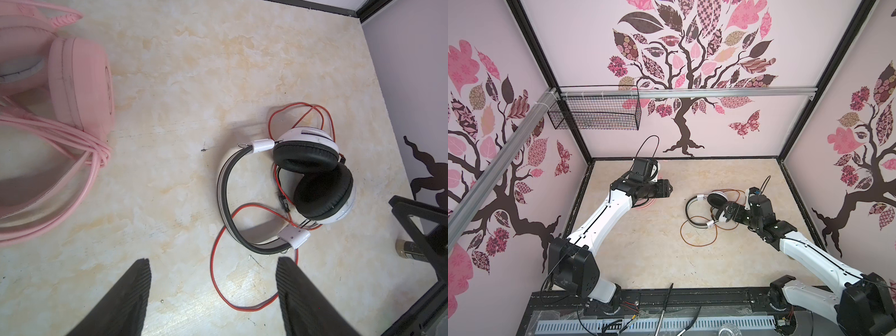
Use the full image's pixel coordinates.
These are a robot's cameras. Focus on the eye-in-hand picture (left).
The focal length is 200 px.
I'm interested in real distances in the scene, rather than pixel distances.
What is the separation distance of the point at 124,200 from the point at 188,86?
0.646 feet

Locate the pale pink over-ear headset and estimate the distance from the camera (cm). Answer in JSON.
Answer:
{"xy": [77, 85], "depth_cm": 17.4}

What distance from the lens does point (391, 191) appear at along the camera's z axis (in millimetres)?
536

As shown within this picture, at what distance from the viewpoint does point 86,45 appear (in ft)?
0.603

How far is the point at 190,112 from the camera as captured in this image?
32.3 centimetres

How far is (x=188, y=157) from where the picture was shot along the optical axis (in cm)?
31.2

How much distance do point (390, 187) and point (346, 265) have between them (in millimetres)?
242

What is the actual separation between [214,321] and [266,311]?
0.302ft

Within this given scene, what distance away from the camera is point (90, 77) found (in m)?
0.180

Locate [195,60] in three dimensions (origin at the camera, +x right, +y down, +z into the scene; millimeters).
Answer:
(-52, -177, 339)

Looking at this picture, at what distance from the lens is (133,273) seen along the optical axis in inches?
3.23

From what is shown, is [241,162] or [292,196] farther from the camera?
[292,196]

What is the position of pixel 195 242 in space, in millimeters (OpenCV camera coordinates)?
(-44, 102, 301)

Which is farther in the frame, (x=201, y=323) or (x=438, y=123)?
(x=438, y=123)

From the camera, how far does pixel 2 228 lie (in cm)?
21.0

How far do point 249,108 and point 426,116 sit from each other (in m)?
0.543

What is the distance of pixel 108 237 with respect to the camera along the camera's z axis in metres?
0.252

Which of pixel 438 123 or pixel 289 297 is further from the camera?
pixel 438 123
